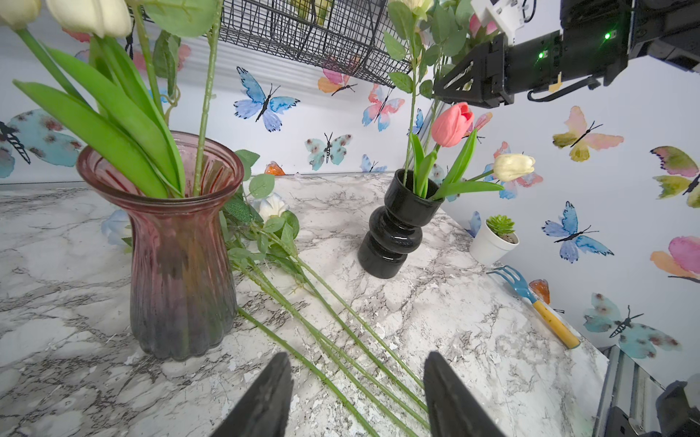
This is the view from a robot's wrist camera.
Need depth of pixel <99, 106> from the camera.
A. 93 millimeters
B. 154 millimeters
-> B.
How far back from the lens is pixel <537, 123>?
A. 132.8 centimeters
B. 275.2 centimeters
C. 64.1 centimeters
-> C.
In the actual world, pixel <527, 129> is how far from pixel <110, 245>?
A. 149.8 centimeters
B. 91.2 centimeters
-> B.
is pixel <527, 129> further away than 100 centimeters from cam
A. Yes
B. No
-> B.
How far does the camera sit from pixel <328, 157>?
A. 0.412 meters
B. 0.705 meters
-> B.
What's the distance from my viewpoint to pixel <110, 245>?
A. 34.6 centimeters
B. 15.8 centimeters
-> A.
